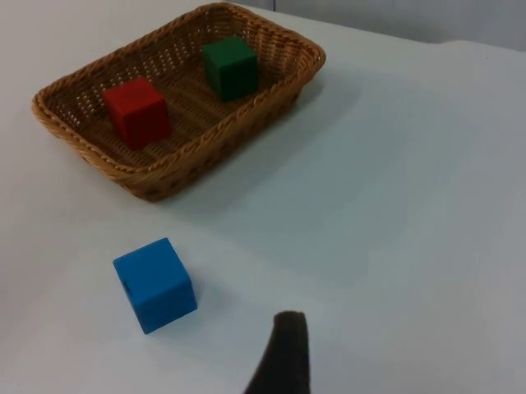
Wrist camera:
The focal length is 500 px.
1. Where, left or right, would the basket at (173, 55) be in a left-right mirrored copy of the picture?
Right.
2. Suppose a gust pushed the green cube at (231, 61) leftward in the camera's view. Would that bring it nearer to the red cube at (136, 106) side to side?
Yes.
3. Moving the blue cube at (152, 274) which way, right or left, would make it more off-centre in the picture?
Left.
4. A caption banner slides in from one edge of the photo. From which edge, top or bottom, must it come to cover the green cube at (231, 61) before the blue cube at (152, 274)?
Top.
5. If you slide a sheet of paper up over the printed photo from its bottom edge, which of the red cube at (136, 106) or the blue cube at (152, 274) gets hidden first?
The blue cube.
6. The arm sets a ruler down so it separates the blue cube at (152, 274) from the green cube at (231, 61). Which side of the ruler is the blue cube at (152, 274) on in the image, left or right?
Left.
